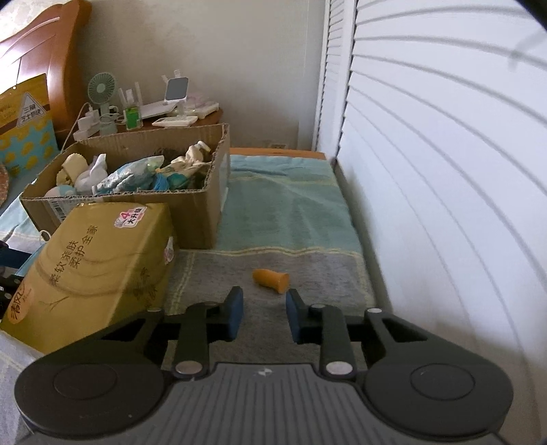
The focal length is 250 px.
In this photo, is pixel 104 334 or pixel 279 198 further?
pixel 279 198

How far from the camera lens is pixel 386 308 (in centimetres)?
19.2

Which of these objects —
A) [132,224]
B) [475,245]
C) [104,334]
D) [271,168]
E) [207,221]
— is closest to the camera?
[104,334]

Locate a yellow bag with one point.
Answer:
(24,116)

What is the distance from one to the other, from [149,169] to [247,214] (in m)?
0.106

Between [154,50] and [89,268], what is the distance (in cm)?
90.9

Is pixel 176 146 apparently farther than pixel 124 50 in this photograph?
No

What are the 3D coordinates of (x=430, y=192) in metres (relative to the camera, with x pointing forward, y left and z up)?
(0.143, -0.110, 0.028)

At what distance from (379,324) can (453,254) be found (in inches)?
3.28

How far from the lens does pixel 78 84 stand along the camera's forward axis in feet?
1.990

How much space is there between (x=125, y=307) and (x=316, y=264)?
5.69 inches

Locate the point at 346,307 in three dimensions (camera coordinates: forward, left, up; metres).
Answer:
(0.173, -0.059, -0.052)

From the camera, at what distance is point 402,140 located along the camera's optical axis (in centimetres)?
17.8

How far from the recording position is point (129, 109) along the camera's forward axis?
2.035ft

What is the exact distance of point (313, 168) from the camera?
338 millimetres

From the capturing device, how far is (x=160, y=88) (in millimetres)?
763

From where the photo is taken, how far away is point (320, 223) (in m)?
0.247

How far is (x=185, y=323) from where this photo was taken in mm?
78
